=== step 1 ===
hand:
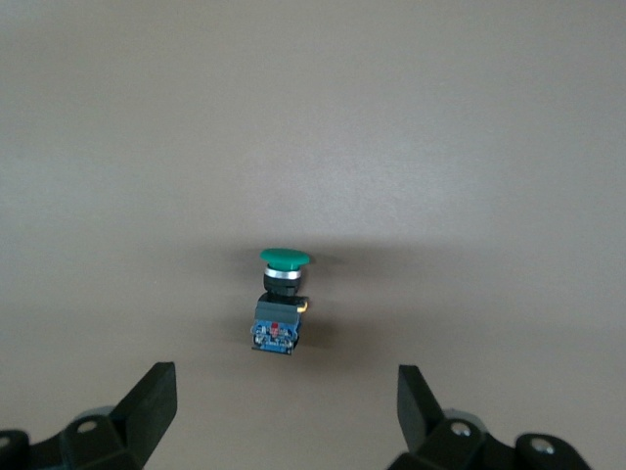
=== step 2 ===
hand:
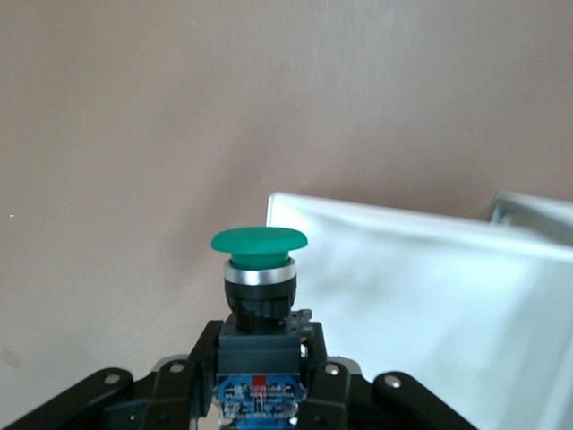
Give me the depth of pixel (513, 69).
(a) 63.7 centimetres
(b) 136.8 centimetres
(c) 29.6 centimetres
(c) 29.6 centimetres
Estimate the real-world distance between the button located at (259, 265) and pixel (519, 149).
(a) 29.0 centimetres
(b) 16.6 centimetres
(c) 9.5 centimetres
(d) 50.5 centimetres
(a) 29.0 centimetres
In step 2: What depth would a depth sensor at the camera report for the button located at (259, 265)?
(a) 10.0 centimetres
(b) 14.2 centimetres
(b) 14.2 centimetres
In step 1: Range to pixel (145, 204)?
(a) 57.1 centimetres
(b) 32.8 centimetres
(b) 32.8 centimetres
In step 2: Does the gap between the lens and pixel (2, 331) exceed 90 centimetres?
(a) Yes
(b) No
(b) No
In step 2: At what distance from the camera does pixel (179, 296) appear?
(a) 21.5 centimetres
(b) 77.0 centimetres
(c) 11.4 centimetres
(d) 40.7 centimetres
(d) 40.7 centimetres
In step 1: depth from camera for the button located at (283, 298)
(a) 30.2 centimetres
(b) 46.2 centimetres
(a) 30.2 centimetres
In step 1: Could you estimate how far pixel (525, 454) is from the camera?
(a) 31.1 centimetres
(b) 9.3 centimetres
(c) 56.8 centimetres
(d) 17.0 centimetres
(b) 9.3 centimetres
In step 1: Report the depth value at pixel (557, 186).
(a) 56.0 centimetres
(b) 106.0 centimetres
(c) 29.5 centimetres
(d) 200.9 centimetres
(c) 29.5 centimetres
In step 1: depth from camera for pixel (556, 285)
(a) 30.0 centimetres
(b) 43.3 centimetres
(a) 30.0 centimetres
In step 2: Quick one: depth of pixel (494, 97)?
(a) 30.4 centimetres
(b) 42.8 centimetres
(a) 30.4 centimetres
